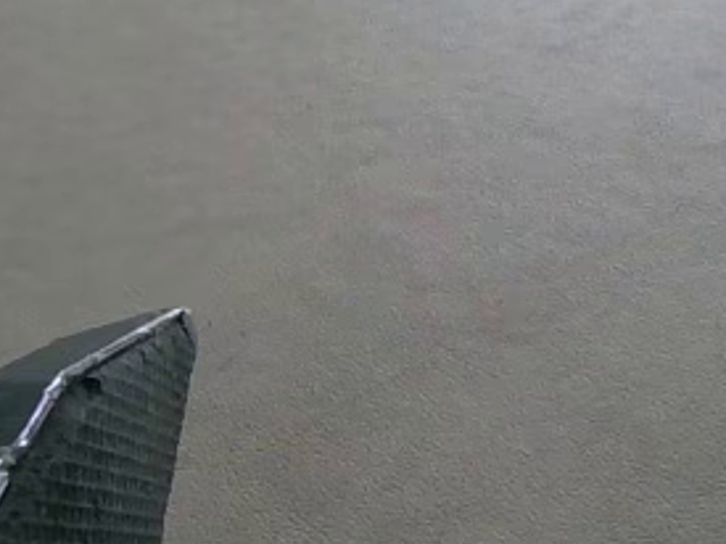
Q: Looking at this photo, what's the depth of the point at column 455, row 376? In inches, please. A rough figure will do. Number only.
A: 5
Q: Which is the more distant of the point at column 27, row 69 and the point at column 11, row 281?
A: point at column 27, row 69
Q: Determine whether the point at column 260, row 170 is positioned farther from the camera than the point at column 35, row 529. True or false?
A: true
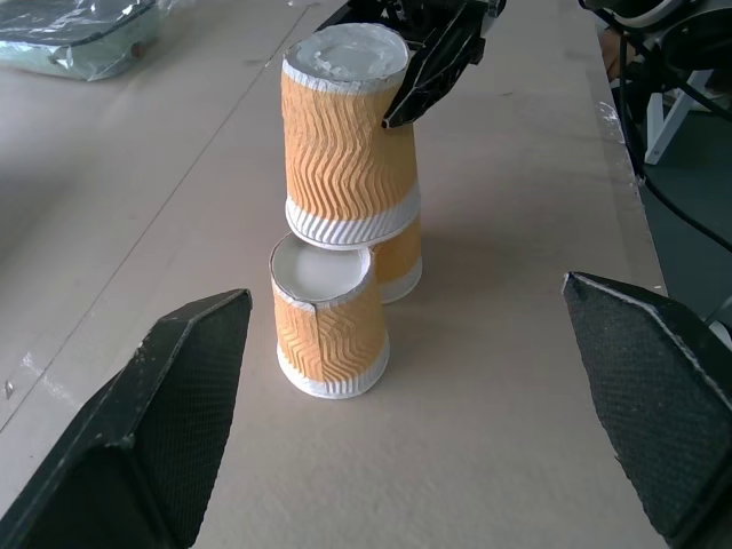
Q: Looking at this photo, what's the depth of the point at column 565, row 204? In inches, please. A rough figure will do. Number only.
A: 14
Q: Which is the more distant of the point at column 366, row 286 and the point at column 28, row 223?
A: point at column 28, row 223
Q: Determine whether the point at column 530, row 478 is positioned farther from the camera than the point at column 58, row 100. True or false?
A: false
